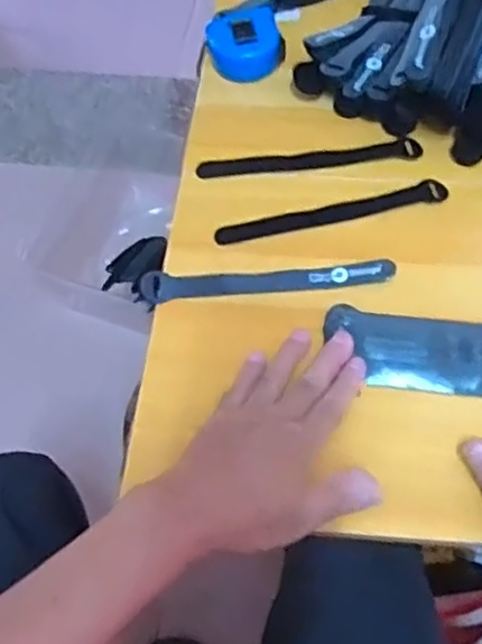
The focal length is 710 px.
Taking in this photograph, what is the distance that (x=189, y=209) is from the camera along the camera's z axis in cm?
59.7

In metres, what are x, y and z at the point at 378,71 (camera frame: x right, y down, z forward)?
(0.124, -0.225, 0.619)

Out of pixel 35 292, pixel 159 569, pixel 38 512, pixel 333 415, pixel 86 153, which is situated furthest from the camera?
pixel 86 153

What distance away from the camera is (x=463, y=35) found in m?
0.547

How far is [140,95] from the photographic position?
1.377 m

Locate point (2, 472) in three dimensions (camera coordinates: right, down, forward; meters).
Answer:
(-0.199, 0.125, 0.608)

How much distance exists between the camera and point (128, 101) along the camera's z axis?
1.376 m

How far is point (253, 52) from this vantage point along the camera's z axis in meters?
0.655

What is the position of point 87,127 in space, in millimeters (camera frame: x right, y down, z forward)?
(-297, -378, 1364)

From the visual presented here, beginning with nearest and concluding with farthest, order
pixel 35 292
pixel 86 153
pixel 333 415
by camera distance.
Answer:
pixel 333 415 < pixel 35 292 < pixel 86 153

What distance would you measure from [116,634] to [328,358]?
22.5cm

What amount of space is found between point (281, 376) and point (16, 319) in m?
0.785

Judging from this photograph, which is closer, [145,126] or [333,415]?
[333,415]

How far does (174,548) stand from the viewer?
0.414 m

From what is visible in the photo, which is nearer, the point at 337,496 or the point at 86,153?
the point at 337,496

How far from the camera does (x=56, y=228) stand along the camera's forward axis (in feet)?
3.999

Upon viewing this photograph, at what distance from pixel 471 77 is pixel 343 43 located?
0.441 ft

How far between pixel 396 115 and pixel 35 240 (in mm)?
770

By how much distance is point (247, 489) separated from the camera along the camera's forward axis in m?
0.442

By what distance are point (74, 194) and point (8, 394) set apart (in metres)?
0.353

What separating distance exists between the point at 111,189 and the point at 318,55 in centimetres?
68.6

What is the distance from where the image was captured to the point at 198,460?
18.23 inches

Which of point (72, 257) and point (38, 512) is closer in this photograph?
point (38, 512)
